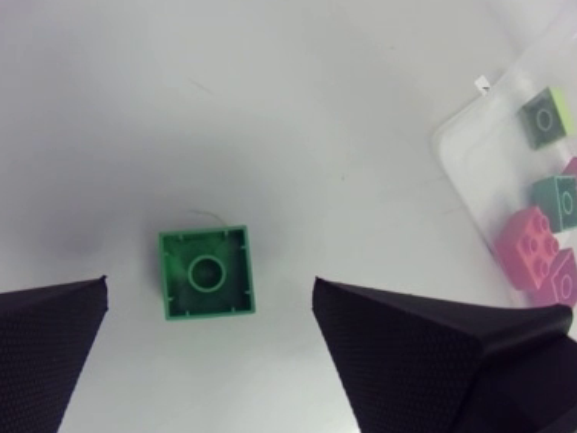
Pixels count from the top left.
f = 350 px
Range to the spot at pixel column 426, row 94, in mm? The spot at pixel column 426, row 94 sits about 178 millimeters away.
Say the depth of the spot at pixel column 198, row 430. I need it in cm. 12.6 centimeters.
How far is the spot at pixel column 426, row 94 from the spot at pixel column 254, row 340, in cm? Around 15.5 centimeters.
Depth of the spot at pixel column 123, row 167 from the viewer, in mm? Somewhere near 139 millimeters.
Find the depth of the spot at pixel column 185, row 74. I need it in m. About 0.152 meters.
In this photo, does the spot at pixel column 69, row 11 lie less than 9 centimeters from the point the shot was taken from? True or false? False.
